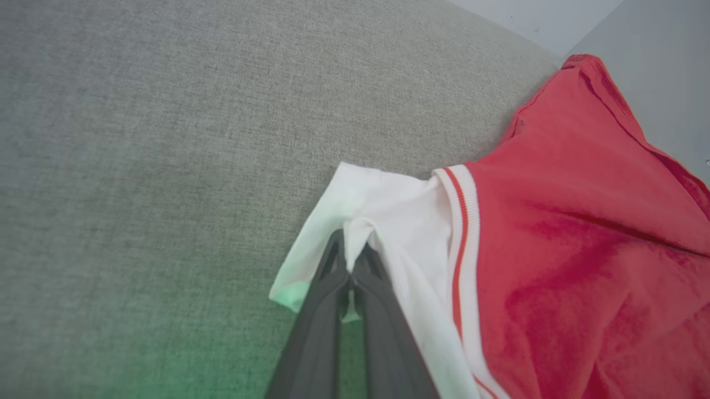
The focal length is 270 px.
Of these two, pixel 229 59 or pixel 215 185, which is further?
pixel 229 59

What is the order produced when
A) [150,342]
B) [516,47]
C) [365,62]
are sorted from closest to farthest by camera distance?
1. [150,342]
2. [365,62]
3. [516,47]

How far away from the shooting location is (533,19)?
0.484 metres

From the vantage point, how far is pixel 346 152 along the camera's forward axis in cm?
12.8

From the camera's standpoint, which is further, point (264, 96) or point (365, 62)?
point (365, 62)

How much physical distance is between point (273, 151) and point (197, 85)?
0.045 m

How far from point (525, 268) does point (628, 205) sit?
0.096m

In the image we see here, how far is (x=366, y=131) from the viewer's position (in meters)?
0.137

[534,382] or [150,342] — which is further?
[534,382]

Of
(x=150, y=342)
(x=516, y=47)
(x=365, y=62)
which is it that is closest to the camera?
(x=150, y=342)

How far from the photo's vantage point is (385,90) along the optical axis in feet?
0.502

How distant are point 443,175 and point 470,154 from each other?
0.132 feet

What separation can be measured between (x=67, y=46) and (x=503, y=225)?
21.2 cm

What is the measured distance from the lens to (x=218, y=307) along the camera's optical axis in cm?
9.0

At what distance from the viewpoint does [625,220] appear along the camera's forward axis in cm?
16.0

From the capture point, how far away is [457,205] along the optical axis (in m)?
0.125

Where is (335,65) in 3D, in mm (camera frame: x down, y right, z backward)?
(-81, -11, -148)

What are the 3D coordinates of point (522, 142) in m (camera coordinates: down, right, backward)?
(-0.041, 0.101, -0.161)

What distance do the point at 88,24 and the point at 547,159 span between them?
0.249m

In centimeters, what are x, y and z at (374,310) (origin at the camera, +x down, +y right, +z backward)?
(2.6, 0.5, -6.9)

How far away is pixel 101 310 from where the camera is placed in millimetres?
79

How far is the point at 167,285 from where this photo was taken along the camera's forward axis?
3.43 inches

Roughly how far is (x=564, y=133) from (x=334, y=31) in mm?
171
